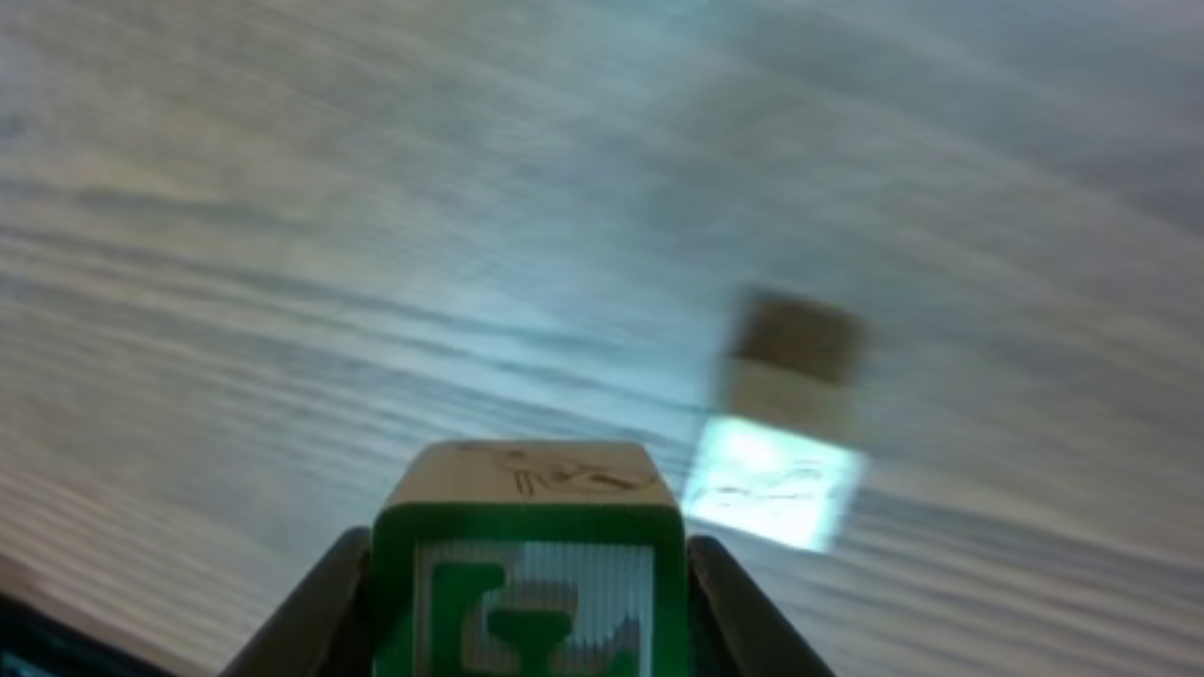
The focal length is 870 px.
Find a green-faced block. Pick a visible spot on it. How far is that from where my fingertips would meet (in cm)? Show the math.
Where the fingertips would meet: at (528, 583), depth ≈ 9.5 cm
Green-faced block: at (528, 534), depth ≈ 7.9 cm
Ahead = object depth − fingertip depth = 7.9 − 9.5 = -1.6 cm
Right of the fingertips ≈ 0.0 cm
Down from the fingertips ≈ -1.0 cm
Total distance = √(ahead² + right² + down²) = √((-1.6)² + 0.0² + (-1.0)²) = 1.9 cm
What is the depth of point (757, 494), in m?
0.20
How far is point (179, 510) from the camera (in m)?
0.30
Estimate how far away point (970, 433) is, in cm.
20.9
